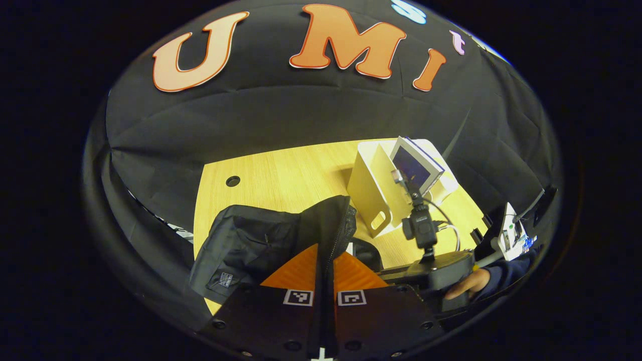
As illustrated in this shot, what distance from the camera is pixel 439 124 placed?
76.2cm

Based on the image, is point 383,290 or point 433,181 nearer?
point 383,290

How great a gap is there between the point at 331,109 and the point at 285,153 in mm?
285

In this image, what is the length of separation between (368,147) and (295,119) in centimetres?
29.2

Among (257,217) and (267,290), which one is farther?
(257,217)

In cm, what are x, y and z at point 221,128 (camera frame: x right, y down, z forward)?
(-35.0, -22.5, 45.6)

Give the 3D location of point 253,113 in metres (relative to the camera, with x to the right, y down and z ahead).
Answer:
(-0.228, -0.274, 0.456)

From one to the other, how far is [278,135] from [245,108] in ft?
0.641

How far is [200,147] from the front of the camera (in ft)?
1.559

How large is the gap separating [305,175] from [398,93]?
0.584 m

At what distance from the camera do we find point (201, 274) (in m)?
0.230

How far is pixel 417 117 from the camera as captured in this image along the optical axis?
729 millimetres

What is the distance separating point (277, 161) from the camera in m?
0.628

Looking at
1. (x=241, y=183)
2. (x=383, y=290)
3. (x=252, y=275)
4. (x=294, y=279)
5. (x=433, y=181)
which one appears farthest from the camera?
(x=241, y=183)

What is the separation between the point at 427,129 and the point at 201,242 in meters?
1.298

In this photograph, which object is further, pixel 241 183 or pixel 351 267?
pixel 241 183

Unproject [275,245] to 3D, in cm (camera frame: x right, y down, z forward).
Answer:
(-10.4, 16.0, 33.6)

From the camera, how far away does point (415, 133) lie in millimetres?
867

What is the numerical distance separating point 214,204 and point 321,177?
40.6cm

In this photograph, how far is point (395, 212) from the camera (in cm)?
47.3

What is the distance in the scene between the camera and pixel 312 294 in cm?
6.7

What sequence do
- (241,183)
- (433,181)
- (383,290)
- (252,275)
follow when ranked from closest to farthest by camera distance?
(383,290) → (252,275) → (433,181) → (241,183)

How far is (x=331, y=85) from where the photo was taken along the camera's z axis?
1.464ft
